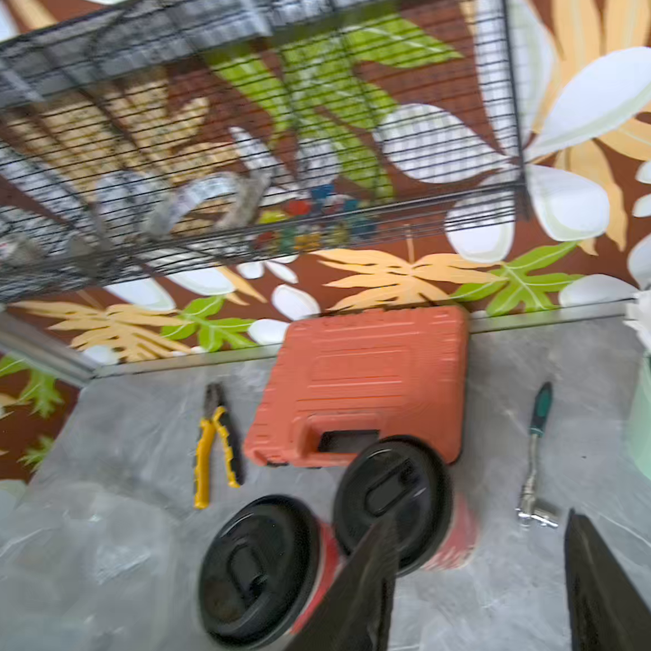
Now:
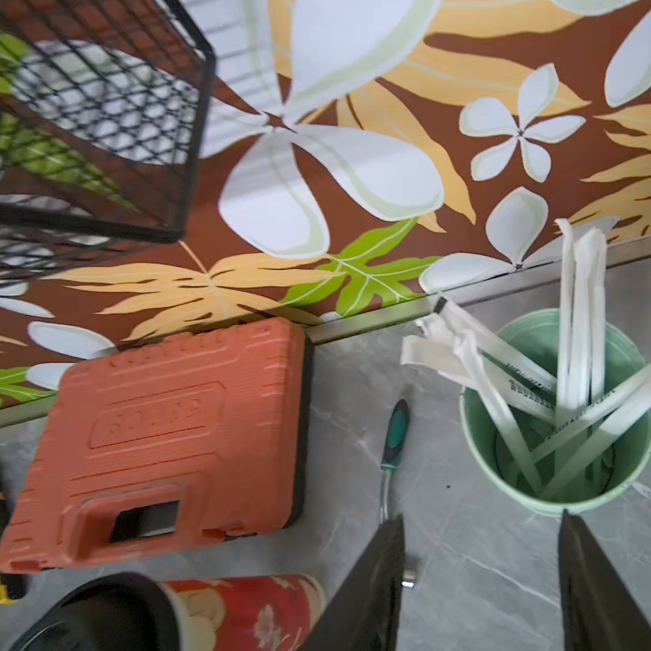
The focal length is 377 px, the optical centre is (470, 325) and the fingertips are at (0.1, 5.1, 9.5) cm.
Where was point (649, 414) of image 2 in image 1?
out of view
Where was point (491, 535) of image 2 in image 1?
[622, 500]
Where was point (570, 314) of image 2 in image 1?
out of view
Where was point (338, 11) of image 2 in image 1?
[587, 95]
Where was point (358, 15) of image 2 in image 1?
[598, 99]
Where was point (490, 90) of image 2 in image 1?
out of view
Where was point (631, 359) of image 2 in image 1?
out of view
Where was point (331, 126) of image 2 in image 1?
[548, 167]
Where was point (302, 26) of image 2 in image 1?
[560, 102]
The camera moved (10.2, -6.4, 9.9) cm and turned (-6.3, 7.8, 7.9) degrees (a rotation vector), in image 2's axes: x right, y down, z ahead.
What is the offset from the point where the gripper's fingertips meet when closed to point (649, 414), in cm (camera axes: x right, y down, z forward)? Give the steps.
Same point in image 1: out of view, so can't triangulate
Estimated depth ≈ 20.0 cm
Right of the camera ≈ 9.5 cm
Down from the camera ≈ 4.4 cm
Offset = (right, down, depth) − fingertips = (9.5, 4.4, 20.0) − (0.1, 5.1, 9.5) = (9.4, -0.7, 10.5) cm
Between the fingers? no
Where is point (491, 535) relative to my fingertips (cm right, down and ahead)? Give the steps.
Same point in image 1: (622, 500)
Lens distortion: small
Corrected for the turn = (622, 500) rotated by (6.3, -7.8, -7.9) degrees = (578, 428)
Disparity in y = 428 − 535 = -107 px
Pixels from centre = 428 − 325 = 103 px
Depth = (focal length × move down − pixels from centre × move ahead) ÷ disparity = (377 × (-6.4) − 103 × 9.9) ÷ (-107) = (-2412.8 − 1019.7) ÷ (-107) = -3432.5 ÷ (-107) = 32.1 cm
Right of the camera ≈ 1.7 cm
Down from the camera ≈ 16.7 cm
Offset = (right, down, depth) − fingertips = (1.7, 16.7, 32.1) − (0.1, 5.1, 9.5) = (1.6, 11.6, 22.6) cm
Between the fingers? no
